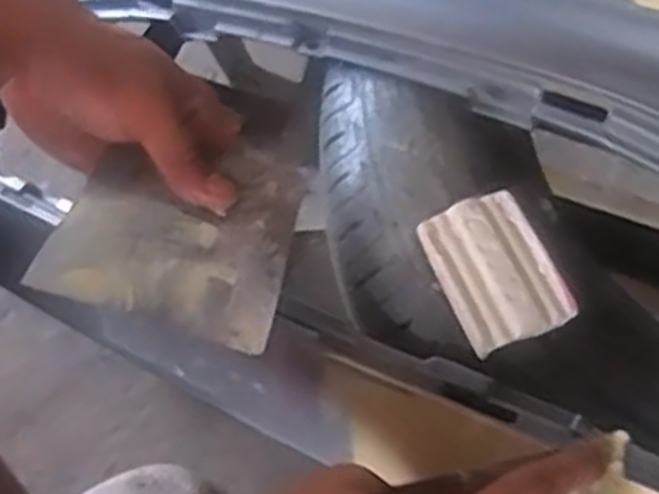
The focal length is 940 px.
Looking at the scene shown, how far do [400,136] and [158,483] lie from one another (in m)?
0.879

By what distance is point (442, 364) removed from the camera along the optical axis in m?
0.423

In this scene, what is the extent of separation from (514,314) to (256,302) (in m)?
0.113

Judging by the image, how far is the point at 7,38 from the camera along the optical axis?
41.2 centimetres

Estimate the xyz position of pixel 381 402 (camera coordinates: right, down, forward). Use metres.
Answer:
(0.024, 0.072, 0.432)

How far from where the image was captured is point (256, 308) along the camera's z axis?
1.310 ft

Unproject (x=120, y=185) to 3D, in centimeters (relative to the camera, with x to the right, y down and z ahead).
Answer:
(-9.9, -2.9, 44.1)

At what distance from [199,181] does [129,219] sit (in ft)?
0.142

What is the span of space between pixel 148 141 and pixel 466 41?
0.535ft

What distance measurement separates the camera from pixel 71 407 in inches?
51.60

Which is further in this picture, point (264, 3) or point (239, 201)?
point (264, 3)

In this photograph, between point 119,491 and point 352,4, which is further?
point 119,491

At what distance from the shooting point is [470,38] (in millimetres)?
460

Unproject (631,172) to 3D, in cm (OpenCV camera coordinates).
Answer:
(20.4, -5.0, 64.0)

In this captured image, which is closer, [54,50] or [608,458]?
[608,458]

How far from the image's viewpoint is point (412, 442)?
0.430 m

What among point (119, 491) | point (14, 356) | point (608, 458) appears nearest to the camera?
point (608, 458)

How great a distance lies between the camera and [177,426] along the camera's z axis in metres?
1.283

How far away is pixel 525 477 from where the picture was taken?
1.155ft

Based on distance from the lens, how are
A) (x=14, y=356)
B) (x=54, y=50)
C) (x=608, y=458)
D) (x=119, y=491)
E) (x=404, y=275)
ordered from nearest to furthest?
(x=608, y=458)
(x=54, y=50)
(x=404, y=275)
(x=119, y=491)
(x=14, y=356)

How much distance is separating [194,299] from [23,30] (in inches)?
5.50

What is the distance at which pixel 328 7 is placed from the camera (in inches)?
19.66
